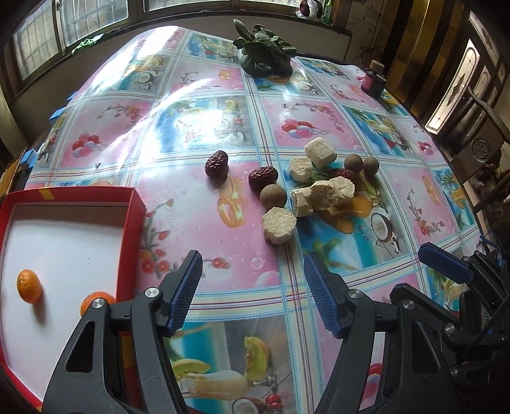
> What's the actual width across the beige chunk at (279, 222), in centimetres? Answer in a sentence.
A grasp on the beige chunk at (279, 222) requires a jaw opening of about 2.5 centimetres.
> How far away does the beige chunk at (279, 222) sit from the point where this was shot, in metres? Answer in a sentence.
The z-distance from the camera to the beige chunk at (279, 222) is 0.147 metres.
